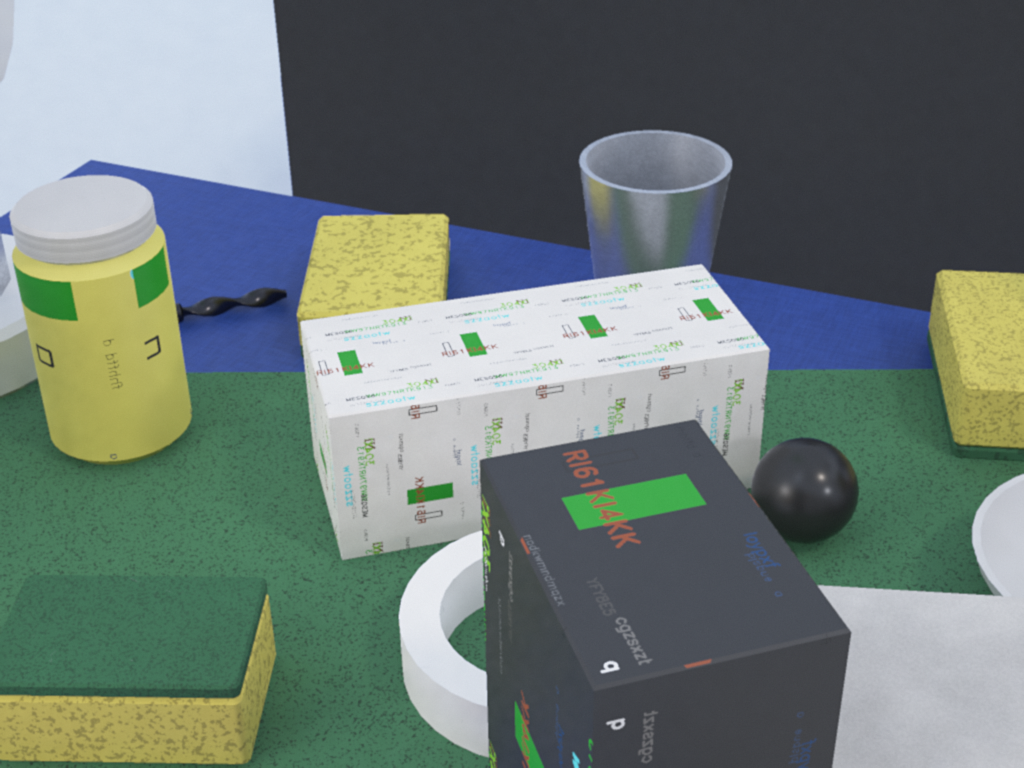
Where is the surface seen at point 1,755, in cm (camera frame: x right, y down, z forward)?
(-17.5, 12.7, 51.6)

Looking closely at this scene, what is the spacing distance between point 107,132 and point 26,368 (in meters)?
2.655

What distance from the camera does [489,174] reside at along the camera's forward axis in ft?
3.728

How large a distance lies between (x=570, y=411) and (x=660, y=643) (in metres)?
0.256

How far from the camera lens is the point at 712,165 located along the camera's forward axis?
2.445 feet

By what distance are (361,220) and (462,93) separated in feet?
1.064

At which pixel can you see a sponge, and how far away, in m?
(375, 265), 0.771 m

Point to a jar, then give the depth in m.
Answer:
[101, 318], 0.622 m

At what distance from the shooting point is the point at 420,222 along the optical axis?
811mm

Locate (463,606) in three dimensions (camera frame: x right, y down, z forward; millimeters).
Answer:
(-18, 85, 575)

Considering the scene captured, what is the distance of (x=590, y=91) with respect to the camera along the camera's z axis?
3.503ft

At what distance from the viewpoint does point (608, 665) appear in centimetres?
34.2

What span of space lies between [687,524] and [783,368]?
360 mm

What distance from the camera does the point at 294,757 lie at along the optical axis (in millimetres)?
519

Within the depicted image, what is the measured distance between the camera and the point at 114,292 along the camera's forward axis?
2.029 ft

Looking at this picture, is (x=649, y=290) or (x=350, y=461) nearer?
(x=350, y=461)

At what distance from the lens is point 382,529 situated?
23.82 inches

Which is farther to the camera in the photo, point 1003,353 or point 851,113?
point 851,113
